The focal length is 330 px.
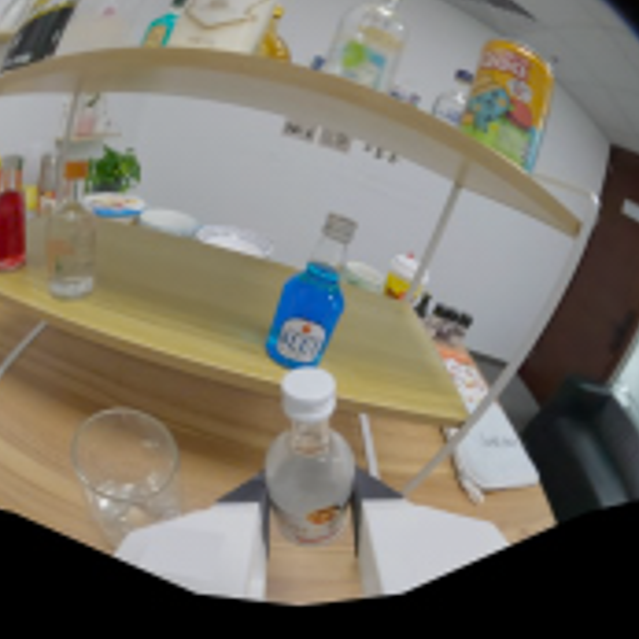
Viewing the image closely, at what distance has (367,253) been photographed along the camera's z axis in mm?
2077

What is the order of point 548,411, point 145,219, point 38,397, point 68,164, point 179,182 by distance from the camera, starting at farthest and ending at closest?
point 179,182 → point 548,411 → point 145,219 → point 38,397 → point 68,164

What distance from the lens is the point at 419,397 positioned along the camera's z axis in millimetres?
231

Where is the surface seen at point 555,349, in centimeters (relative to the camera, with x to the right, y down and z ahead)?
(209.7, 26.4, 226.9)

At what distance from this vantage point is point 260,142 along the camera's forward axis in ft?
5.500

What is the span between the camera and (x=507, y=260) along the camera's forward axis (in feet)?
7.028

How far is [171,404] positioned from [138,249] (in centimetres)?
17.6

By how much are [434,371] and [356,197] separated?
1804 millimetres

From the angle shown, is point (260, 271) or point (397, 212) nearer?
point (260, 271)

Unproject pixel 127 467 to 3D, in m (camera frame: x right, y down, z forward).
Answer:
(-0.136, 0.108, 0.184)

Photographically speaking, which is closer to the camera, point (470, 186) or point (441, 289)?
point (470, 186)

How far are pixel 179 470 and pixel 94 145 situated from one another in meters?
1.716

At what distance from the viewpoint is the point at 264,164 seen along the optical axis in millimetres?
1749

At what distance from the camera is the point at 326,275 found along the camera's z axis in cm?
18.9

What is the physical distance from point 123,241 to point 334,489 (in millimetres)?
305

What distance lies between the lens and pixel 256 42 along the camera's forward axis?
4.81 inches

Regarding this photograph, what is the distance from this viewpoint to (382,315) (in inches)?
13.20

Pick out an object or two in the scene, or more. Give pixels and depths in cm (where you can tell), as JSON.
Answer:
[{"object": "low shelf", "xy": [164, 315], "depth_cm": 20.8}, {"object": "blue bottle", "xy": [308, 315], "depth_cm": 18.9}, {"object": "white cap", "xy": [308, 393]}, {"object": "tall glass", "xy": [72, 234]}, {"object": "red-filled bottle", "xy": [9, 219]}, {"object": "empty stemmed glass", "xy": [127, 463]}]
